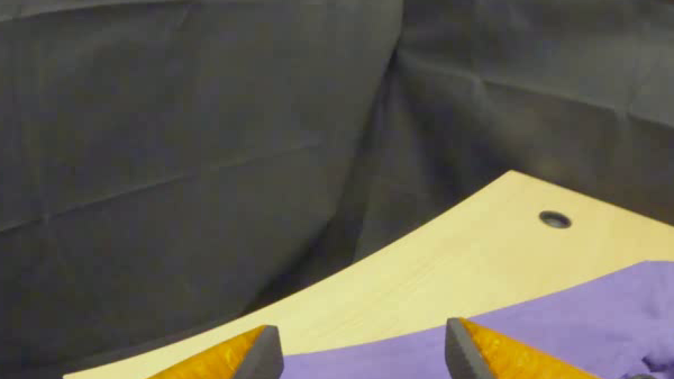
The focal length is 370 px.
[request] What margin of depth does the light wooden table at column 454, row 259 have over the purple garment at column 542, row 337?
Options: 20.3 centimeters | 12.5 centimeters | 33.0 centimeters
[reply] 12.5 centimeters
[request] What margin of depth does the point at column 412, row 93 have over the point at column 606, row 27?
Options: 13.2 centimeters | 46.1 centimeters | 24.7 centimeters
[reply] 46.1 centimeters
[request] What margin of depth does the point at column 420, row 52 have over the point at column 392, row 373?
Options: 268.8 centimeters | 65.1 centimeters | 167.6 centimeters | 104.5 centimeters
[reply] 65.1 centimeters
